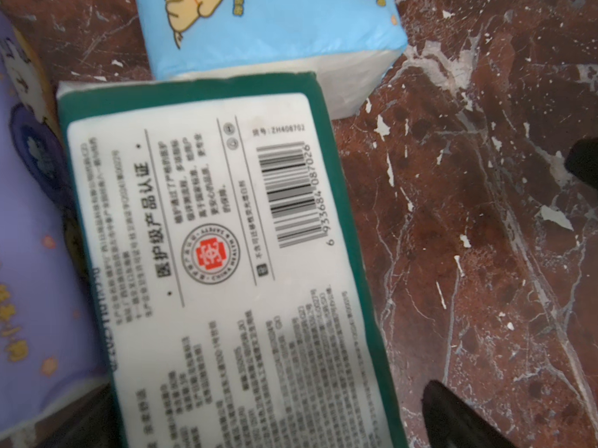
Q: Estimate the true distance between the point at (309, 65) and the point at (52, 221).
A: 10.0 centimeters
Q: how far is the point at (195, 105) from the point at (533, 422) in real life
A: 24.2 centimeters
Q: what is distance between the point at (406, 321) and the point at (117, 258)
A: 14.9 centimeters
Q: Compared with the point at (406, 321), is the point at (214, 383) closer to the camera?
A: yes
Q: i need the depth for the point at (117, 258)
A: 7.8 centimeters
Q: The point at (52, 221) and the point at (309, 65): which of them is farther from the lens?
A: the point at (309, 65)
Q: Compare the point at (533, 422) with the point at (195, 105): which one is closer to the camera?
A: the point at (195, 105)
